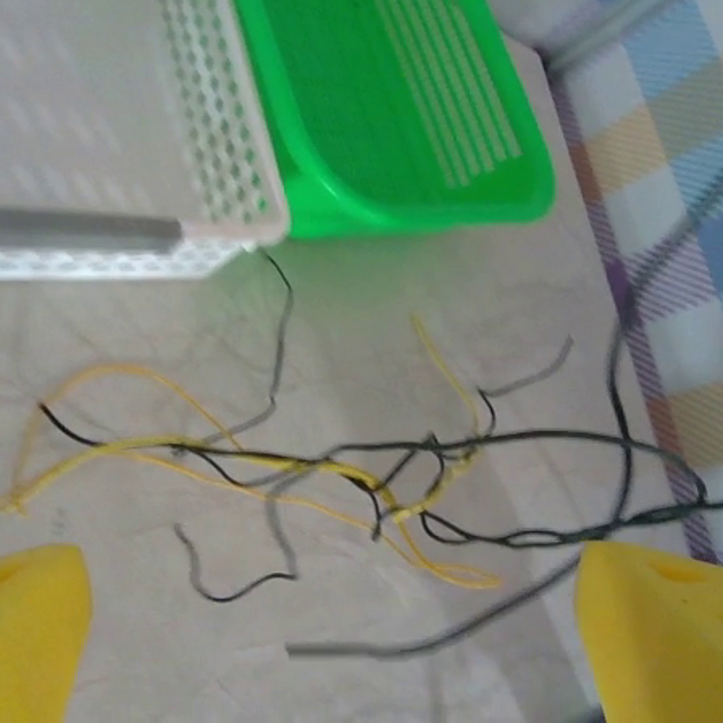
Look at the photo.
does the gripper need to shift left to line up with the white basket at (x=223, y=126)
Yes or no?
yes

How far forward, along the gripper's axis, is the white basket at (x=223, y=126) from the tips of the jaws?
318 mm

